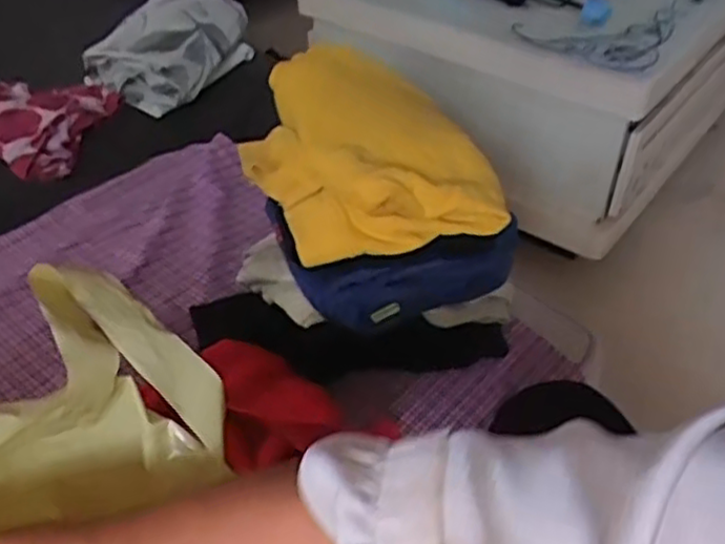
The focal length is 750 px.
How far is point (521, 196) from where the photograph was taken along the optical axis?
1.296 meters

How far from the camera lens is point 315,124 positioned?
61.8 centimetres

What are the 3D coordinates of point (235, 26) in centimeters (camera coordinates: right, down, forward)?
(-20.9, -40.4, 123.0)

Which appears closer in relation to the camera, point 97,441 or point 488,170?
point 97,441

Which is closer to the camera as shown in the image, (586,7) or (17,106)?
(17,106)

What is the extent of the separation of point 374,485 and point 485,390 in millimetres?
416

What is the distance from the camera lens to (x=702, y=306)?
5.148 ft

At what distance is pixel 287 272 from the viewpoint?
2.131ft

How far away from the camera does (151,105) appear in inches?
44.13

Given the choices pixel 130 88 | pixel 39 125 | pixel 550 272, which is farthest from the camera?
pixel 550 272

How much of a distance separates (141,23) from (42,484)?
89.1 cm

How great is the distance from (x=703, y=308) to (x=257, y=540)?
1.483 m

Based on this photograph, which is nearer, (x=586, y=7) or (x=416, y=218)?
(x=416, y=218)

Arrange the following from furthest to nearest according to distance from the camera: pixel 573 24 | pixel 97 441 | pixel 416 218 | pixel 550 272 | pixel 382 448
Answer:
pixel 550 272
pixel 573 24
pixel 416 218
pixel 97 441
pixel 382 448

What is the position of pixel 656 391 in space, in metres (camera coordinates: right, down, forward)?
(0.644, 0.262, 1.638)

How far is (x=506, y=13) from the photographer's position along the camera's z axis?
1.432 m

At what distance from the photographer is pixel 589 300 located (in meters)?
1.526

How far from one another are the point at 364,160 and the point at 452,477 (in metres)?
0.331

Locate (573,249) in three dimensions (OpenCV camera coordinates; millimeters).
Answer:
(392, -42, 1390)

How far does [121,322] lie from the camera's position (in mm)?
397

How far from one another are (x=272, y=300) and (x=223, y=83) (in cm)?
72.0

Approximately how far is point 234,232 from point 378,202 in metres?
0.354

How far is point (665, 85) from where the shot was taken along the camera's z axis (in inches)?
45.91
